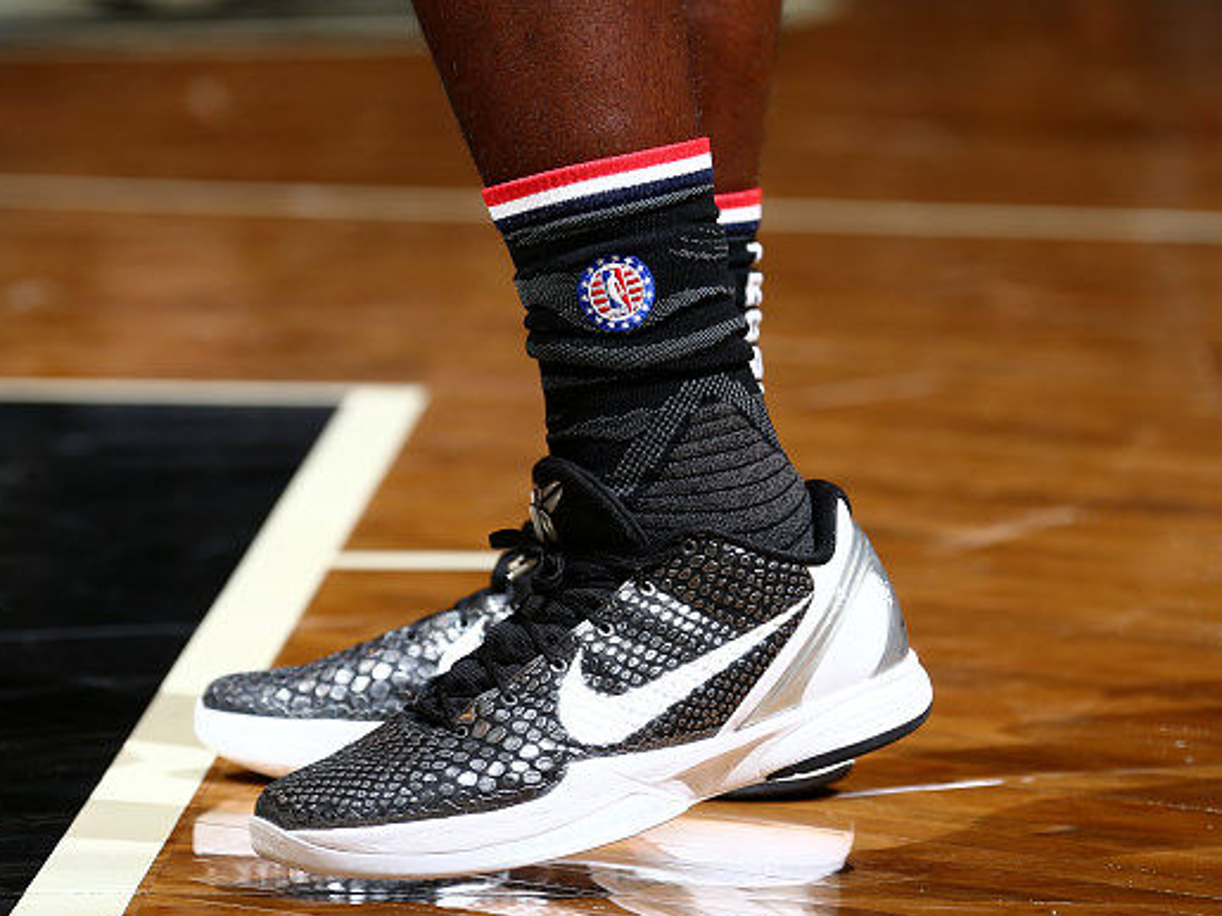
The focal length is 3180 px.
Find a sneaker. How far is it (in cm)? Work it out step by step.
Location: (615, 696)
Edge pixels: (255, 838), (890, 592)
Span in the image = √((890 − 255)² + (838 − 592)²) = 681 px
Real span ≈ 30.0 cm
Depth = focal length × real span / span in the image = 3180 × 30.0 / 681 = 140.1 cm
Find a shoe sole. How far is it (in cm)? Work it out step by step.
Location: (620, 789)
Edge pixels: (264, 855), (928, 703)
Span in the image = √((928 − 264)² + (855 − 703)²) = 681 px
Real span ≈ 30.0 cm
Depth = focal length × real span / span in the image = 3180 × 30.0 / 681 = 140.1 cm
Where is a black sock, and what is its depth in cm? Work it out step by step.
Location: (651, 345)
Edge pixels: (570, 169), (736, 535)
Span in the image = √((736 − 570)² + (535 − 169)²) = 402 px
Real span ≈ 17.5 cm
Depth = focal length × real span / span in the image = 3180 × 17.5 / 402 = 138.4 cm
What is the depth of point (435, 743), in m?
1.392
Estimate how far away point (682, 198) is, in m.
1.380
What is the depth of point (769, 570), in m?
1.410
